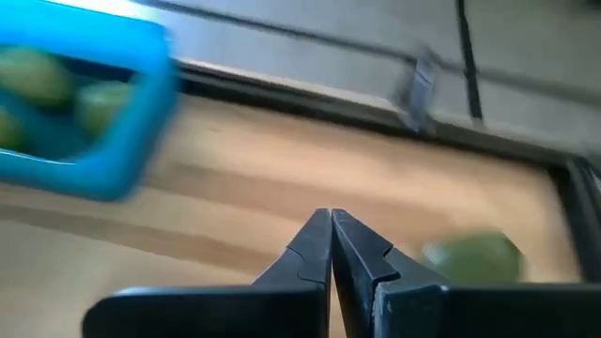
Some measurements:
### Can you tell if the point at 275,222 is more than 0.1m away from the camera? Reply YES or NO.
YES

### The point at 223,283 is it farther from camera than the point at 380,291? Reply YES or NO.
YES

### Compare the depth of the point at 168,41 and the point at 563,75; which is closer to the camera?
point at 168,41

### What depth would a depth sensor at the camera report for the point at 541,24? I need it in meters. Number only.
2.049

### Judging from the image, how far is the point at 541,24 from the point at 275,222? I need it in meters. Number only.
2.642

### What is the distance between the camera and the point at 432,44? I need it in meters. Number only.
1.788

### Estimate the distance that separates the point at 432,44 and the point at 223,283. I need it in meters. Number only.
1.953

